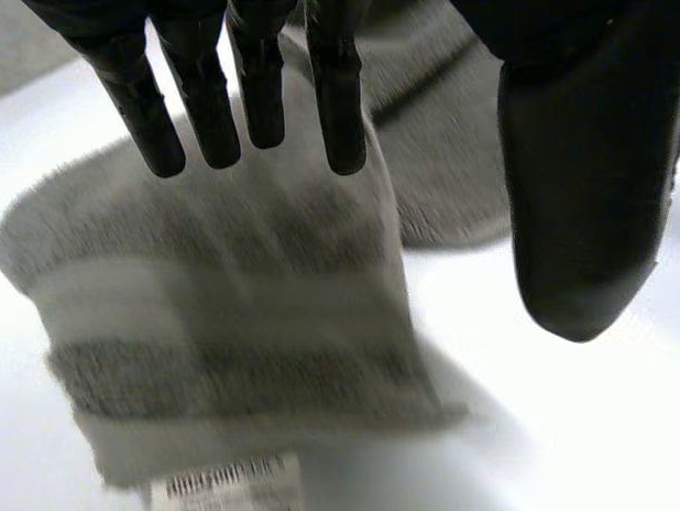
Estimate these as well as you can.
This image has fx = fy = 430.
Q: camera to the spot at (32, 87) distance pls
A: Around 63.6 cm
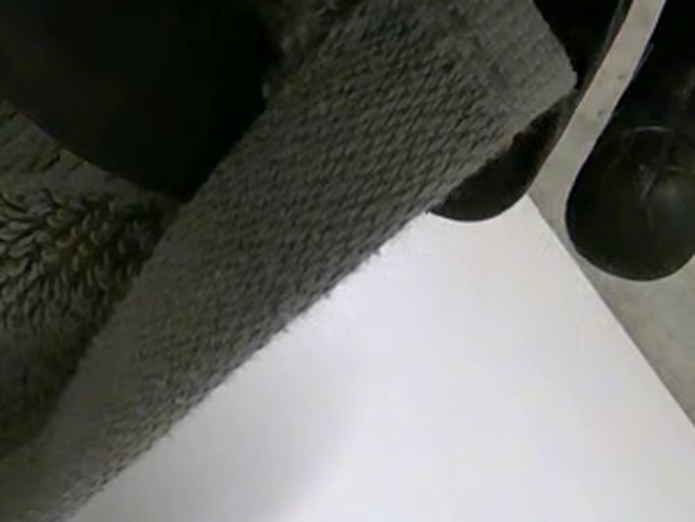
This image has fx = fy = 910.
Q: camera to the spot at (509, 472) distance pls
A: Around 39.6 cm
